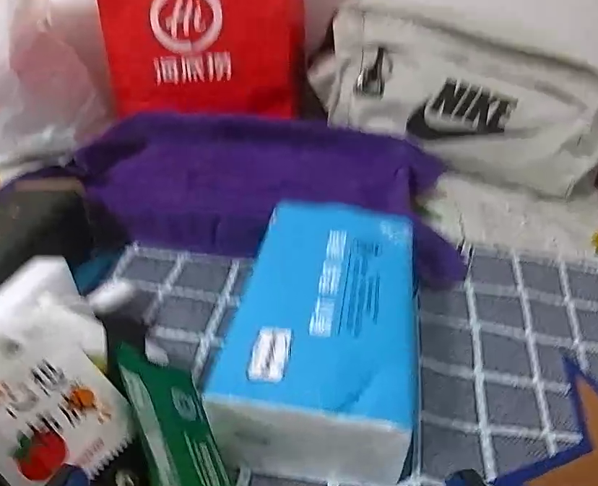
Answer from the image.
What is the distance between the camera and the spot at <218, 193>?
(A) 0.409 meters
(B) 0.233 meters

A

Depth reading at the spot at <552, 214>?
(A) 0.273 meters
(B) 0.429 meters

B

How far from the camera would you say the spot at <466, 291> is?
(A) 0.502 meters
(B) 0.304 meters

B

